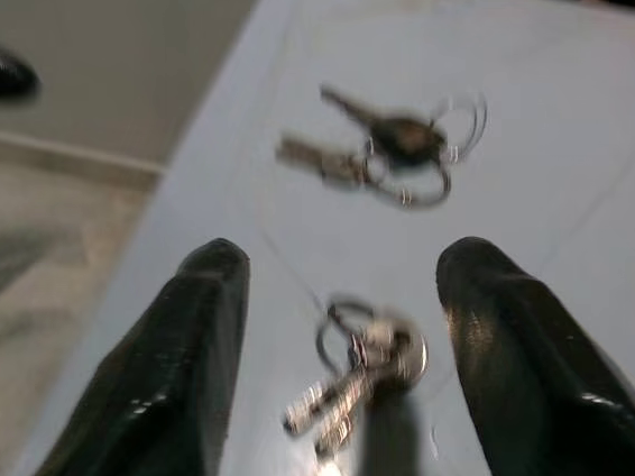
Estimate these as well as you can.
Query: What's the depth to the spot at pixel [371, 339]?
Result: Its depth is about 13.9 cm.
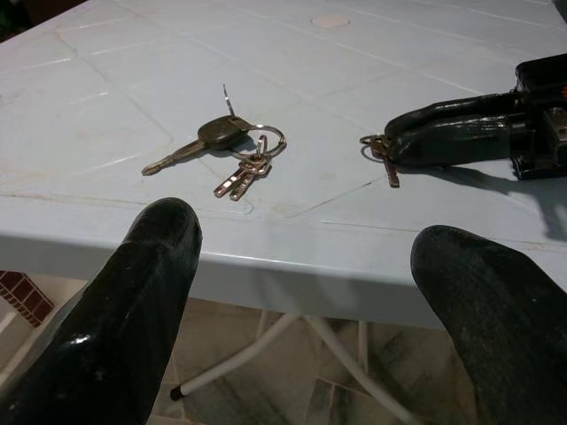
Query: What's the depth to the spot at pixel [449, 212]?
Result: Its depth is about 20.5 cm.
